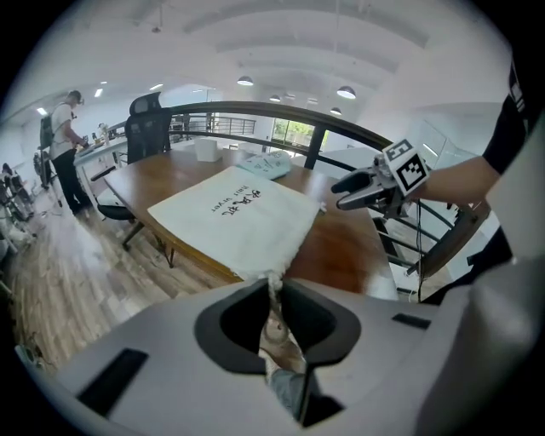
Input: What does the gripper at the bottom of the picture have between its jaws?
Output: It seems to be holding the gathered end or drawstring of a pale cloth bag.
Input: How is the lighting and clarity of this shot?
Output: The room is brightly lit, but the image is a bit soft and strongly curved by a fisheye lens, with dark corners.
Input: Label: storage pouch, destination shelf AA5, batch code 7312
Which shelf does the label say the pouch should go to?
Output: Shelf AA5
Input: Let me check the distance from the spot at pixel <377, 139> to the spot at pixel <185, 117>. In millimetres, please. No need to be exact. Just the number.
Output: 5581
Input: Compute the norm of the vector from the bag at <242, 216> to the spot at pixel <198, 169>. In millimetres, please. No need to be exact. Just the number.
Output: 317
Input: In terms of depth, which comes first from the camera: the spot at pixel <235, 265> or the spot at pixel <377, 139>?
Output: spot at pixel <235, 265>
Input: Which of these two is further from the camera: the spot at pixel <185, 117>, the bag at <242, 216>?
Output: spot at pixel <185, 117>
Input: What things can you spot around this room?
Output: There's a wooden table, a pale cloth bag with dark writing, a small white box, a black office chair, a railing, hanging lamps, a person standing in the background and another gripper with a black-and-white marker on it.
